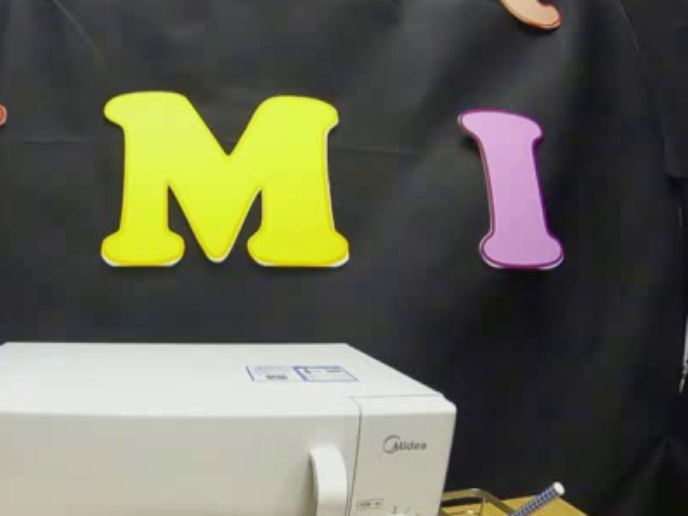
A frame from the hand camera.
Depth estimate for the spot at (285, 483), please. [cm] Tell me briefly.
Answer:
Close to 33.0 cm.
How far do you reckon the spot at (281, 153) is from the spot at (37, 470) (cm)? Answer in a sentence.
Answer:
They're about 58.1 cm apart.
The spot at (375, 135) is how far from the spot at (347, 272) (cm)? Answer in a sentence.
Answer:
That's roughly 23.6 cm.
Tell me if the spot at (233, 319) is beyond 50 cm from the camera. Return a boolean.
Answer:
True
Based on this photo, what's the distance between the spot at (285, 483) and the spot at (246, 111) (cm)? Tell me briefly.
Answer:
roughly 59.7 cm
Work out how far the spot at (37, 470) is from the camera's viewpoint. [cm] Answer in a sentence.
Answer:
The camera is 28.3 cm from the spot at (37, 470).
